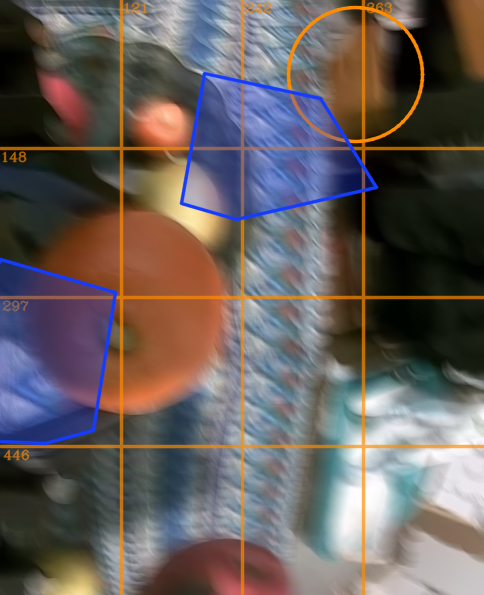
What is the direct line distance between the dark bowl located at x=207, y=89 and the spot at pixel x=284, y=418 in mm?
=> 317 mm
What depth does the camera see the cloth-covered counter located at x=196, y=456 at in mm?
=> 319 mm
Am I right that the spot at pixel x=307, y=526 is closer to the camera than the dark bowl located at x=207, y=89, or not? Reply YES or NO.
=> NO
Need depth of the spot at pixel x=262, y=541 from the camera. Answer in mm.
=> 369 mm
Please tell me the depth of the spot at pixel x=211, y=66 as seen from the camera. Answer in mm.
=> 293 mm
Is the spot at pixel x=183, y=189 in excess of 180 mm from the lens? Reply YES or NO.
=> YES
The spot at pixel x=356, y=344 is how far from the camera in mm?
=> 648 mm
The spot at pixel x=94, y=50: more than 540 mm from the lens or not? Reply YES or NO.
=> NO
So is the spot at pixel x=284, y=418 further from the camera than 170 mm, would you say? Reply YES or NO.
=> YES
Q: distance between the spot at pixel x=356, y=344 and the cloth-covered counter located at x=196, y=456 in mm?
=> 424 mm
